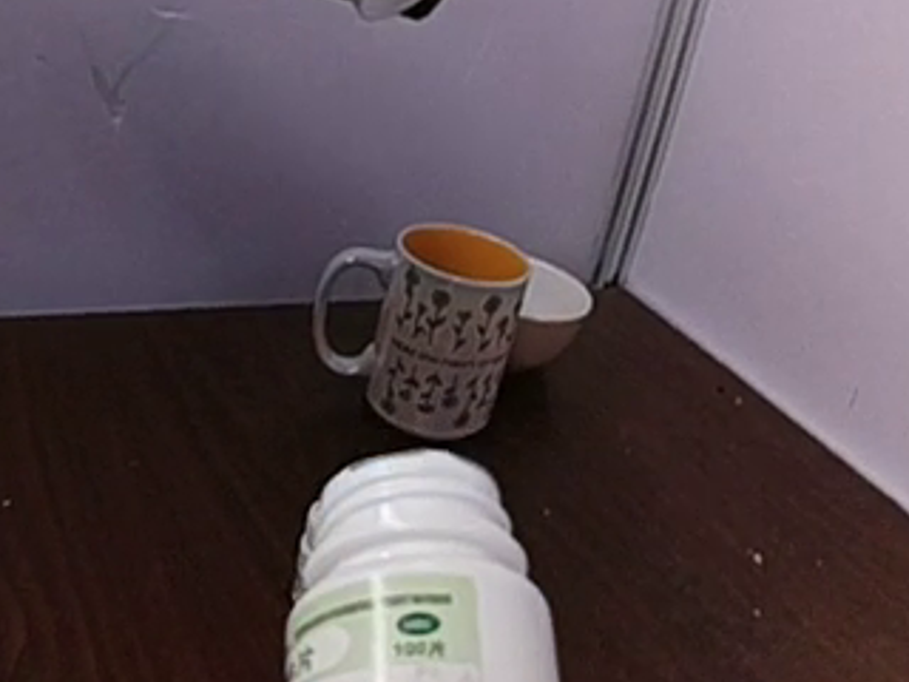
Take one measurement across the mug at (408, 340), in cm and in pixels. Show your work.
True size ≈ 13.3 cm
Edge pixels: (387, 419), (440, 224)
Size in pixels = √((440 − 387)² + (419 − 224)²) = 202 px
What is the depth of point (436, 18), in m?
0.775
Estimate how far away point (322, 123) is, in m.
0.770
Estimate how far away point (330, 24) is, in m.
0.734
